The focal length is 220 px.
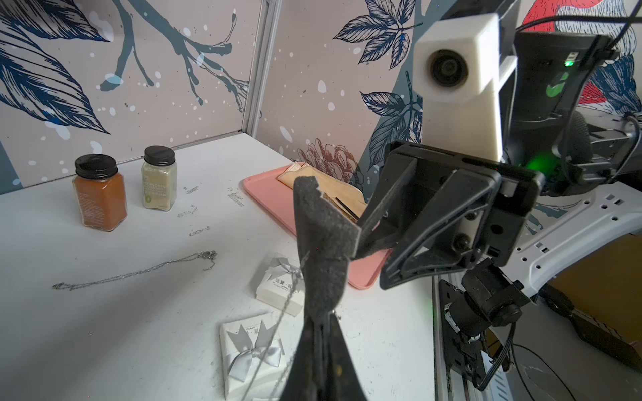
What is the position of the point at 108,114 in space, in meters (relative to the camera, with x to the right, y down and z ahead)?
(-0.427, -0.155, 0.454)

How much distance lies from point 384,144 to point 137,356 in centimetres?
67.5

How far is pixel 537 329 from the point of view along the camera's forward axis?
0.537 m

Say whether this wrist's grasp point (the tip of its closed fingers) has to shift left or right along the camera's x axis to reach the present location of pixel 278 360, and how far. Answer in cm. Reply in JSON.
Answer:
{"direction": "left", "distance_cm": 5.3}

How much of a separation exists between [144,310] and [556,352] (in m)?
0.806

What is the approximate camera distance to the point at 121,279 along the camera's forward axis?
31.3cm

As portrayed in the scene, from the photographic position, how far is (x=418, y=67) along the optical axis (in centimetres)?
12.3

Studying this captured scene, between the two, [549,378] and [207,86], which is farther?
[207,86]

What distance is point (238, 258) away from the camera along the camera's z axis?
15.96 inches

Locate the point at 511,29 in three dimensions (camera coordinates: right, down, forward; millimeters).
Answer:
(94, -76, 110)

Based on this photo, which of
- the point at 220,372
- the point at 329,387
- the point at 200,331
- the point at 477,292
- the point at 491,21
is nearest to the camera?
the point at 329,387

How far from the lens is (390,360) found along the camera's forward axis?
1.186 ft

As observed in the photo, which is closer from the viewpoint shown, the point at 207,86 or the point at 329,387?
the point at 329,387

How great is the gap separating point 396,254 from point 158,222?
1.424 ft

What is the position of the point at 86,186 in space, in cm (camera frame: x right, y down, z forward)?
(-32.1, -1.3, 30.9)

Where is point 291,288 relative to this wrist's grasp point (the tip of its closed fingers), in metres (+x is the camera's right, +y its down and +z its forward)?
(-0.045, 0.085, 0.260)

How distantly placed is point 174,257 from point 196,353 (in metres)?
0.148

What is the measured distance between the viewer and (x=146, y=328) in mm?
281

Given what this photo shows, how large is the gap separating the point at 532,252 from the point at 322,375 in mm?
456

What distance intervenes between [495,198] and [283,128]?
2.450 ft

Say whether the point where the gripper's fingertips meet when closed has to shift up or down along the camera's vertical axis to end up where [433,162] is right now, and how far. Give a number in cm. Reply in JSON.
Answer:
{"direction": "up", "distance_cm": 7.2}

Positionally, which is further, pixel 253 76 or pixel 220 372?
pixel 253 76

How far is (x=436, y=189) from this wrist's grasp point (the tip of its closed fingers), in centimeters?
11.5

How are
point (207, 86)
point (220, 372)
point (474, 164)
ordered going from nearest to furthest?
point (474, 164), point (220, 372), point (207, 86)

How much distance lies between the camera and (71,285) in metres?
0.286

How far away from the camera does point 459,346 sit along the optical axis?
408 mm

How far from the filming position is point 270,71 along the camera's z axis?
0.751m
